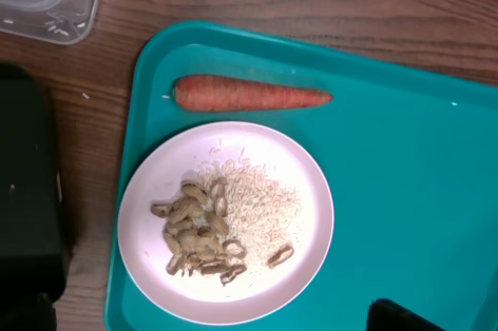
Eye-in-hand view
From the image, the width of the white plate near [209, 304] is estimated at 187 millimetres.
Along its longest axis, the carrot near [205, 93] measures 125 millimetres.
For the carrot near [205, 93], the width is 21 millimetres.
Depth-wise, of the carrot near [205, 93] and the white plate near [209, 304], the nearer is the carrot.
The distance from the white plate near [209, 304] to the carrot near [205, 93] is 193 millimetres.
